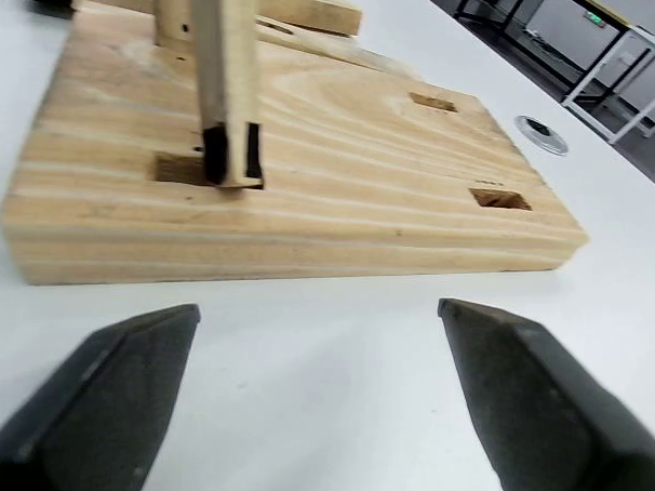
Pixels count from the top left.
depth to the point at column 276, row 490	87 mm
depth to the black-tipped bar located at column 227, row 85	100 mm
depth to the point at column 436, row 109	220 mm
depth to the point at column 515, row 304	168 mm
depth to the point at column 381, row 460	101 mm
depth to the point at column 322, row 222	121 mm
